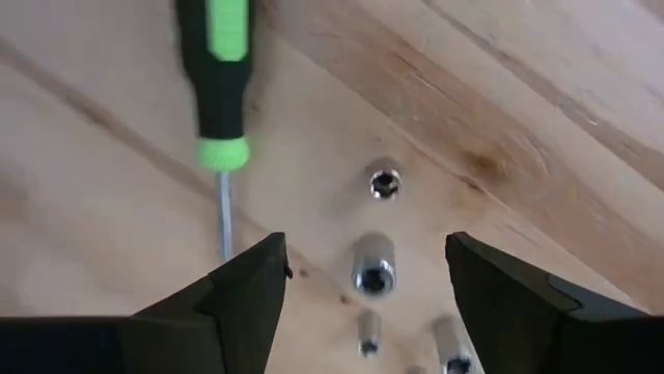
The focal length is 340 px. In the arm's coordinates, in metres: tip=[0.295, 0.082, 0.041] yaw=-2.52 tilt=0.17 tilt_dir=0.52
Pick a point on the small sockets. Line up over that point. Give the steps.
Small sockets: pixel (375, 264)
Where the gripper would land: (378, 192)
Error right in the image ~ 0.000 m
Error up in the image ~ -0.027 m
Image right, in the arm's axes = (cos(yaw), sin(yaw)) = (cos(-2.52), sin(-2.52)) = (-0.813, -0.582)
Image up, in the arm's axes = (-sin(yaw), cos(yaw)) = (0.582, -0.813)
Move = error right * image right + error up * image up = 0.000 * (-0.813, -0.582) + (-0.027) * (0.582, -0.813) = (-0.016, 0.022) m
New position = tip + move = (0.295, 0.082) + (-0.016, 0.022) = (0.279, 0.104) m
Length of the move = sqrt((-0.016)**2 + 0.022**2) = 0.027 m
Lined up before the move (within 0.02 m)? 0.027 >= 0.02, so no
